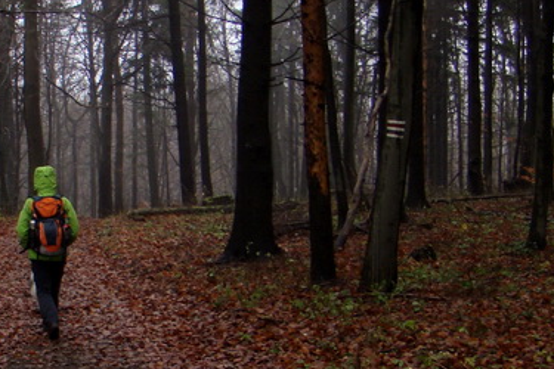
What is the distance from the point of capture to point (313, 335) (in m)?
9.16

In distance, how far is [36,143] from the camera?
2688 centimetres

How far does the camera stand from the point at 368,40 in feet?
98.3

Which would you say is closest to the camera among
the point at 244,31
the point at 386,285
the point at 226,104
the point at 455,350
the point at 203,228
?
the point at 455,350

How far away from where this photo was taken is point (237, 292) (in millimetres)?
11312

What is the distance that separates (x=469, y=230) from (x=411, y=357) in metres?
7.57

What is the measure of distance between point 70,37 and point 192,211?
663 inches

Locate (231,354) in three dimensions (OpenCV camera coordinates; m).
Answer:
(-0.54, 1.99, 8.96)

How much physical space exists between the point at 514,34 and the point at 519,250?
70.5 ft

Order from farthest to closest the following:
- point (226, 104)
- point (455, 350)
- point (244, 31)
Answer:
point (226, 104), point (244, 31), point (455, 350)

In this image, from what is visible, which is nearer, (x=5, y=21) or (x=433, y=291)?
(x=433, y=291)

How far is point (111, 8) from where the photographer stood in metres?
29.4

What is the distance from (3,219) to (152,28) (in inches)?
346

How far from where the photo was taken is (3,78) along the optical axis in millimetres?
31072

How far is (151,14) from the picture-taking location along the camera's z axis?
27.2 metres

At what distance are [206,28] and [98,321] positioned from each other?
62.4ft

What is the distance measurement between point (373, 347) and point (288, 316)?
173cm

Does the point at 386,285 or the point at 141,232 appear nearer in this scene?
the point at 386,285

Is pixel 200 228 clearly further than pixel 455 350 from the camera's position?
Yes

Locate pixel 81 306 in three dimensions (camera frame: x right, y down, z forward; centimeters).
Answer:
(-302, 189, 1163)

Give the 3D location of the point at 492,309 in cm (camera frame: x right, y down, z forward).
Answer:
(242, 146, 947)

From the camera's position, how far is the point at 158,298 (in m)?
11.9

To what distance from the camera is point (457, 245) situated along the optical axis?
1379 centimetres
